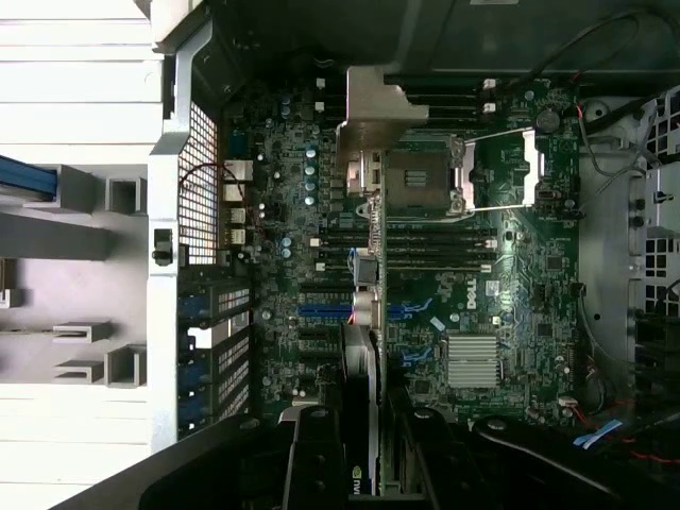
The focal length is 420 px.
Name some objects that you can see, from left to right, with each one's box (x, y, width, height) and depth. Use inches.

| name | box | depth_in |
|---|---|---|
| green motherboard | [226, 81, 352, 344] | 14.4 |
| silver heatsink | [447, 335, 52, 53] | 14.2 |

